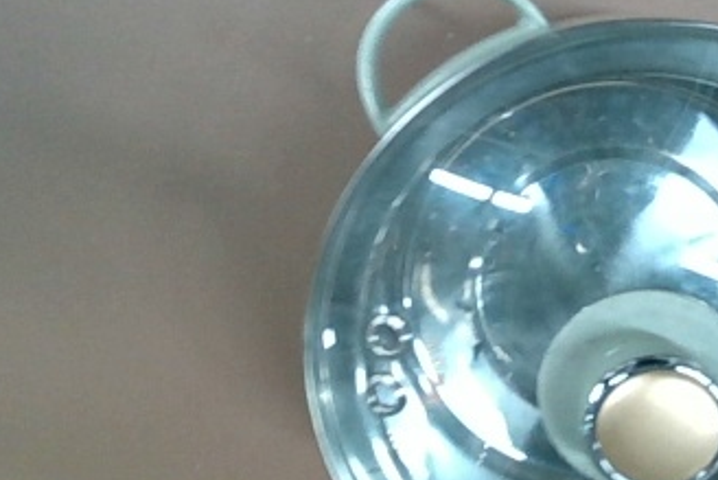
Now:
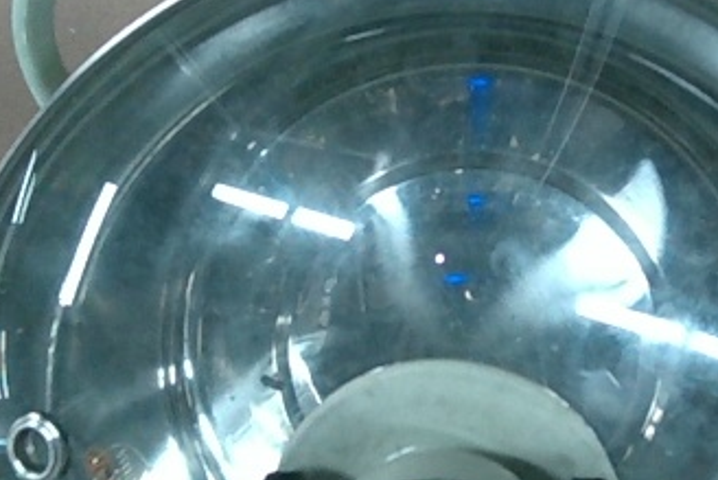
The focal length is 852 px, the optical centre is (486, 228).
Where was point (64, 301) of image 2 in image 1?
[382, 247]
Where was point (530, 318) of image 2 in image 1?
[659, 267]
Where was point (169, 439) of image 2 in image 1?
[422, 341]
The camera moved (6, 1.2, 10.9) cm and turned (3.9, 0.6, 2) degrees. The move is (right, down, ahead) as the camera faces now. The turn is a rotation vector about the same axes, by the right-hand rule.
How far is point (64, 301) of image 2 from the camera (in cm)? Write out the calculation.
Match in image 1: (382, 247)
Lens distortion: small
Without the rotation = (382, 247) rotated by (-3.9, -0.6, -2) degrees = (374, 309)
Shift in x = 374 − 64 = 310 px
Pixels from centre = 374 − 486 = -112 px
Depth = (focal length × move right − pixels from centre × move ahead) ÷ shift = (852 × 6 − (-112) × 10.9) ÷ 310 = (5112 − (-1220.8)) ÷ 310 = 6332.8 ÷ 310 = 20.4 cm
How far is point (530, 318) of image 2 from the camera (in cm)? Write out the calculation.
Match in image 1: (659, 267)
Lens distortion: small
Without the rotation = (659, 267) rotated by (-3.9, -0.6, -2) degrees = (653, 319)
Shift in x = 653 − 530 = 123 px
Pixels from centre = 653 − 486 = 167 px
Depth = (focal length × move right − pixels from centre × move ahead) ÷ shift = (852 × 6 − 167 × 10.9) ÷ 123 = (5112 − 1820.3) ÷ 123 = 3291.7 ÷ 123 = 26.8 cm
